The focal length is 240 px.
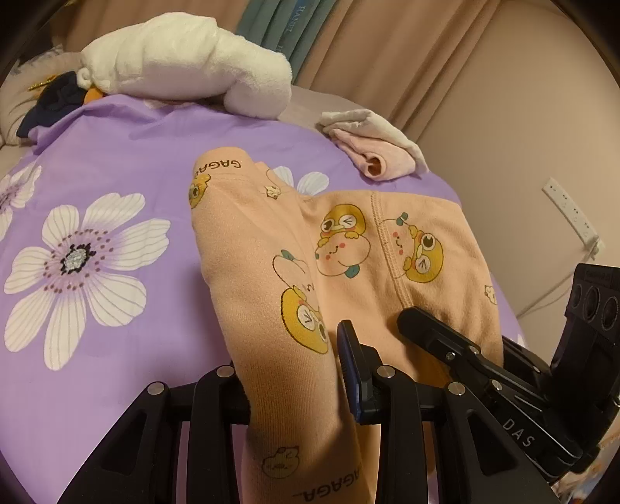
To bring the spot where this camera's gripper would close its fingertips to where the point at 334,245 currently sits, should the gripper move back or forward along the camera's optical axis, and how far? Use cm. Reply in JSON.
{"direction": "forward", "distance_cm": 2.1}

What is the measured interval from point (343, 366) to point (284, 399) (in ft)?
0.098

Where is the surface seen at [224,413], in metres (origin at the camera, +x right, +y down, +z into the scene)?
(-0.026, 0.046, 0.060)

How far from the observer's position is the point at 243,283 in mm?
81

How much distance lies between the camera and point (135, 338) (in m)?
0.171

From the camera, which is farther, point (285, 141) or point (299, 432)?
point (285, 141)

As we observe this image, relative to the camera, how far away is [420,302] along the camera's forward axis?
12.6cm

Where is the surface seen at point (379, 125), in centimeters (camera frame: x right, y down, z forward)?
(16.2, -32.6, 46.9)

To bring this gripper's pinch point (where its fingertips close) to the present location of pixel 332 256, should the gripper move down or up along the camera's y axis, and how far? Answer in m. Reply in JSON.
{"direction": "up", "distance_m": 0.041}

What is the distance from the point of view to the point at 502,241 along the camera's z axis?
83.3cm

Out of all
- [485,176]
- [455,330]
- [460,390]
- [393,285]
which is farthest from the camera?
[485,176]

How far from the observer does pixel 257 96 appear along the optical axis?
1.182 ft

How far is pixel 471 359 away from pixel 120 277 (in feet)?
1.000

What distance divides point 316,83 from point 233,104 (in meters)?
0.866

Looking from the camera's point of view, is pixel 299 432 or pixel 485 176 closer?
pixel 299 432

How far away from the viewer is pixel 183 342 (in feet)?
0.629

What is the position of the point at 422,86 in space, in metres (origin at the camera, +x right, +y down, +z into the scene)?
(0.657, -1.041, 0.971)

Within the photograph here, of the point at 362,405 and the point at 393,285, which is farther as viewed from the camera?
the point at 393,285

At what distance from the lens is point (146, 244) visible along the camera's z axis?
23.6 cm

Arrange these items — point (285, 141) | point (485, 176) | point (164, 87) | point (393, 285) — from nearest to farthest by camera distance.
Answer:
point (393, 285), point (164, 87), point (285, 141), point (485, 176)

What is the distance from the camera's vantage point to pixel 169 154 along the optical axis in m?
0.340

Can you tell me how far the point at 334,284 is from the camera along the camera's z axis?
0.145 m

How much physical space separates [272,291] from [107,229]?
28.5cm

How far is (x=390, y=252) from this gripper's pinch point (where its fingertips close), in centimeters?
6.6

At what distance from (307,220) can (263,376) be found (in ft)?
0.353

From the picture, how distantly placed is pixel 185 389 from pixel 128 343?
0.157 meters

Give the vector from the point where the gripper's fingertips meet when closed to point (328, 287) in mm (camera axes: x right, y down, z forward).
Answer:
(12, -22, 14)
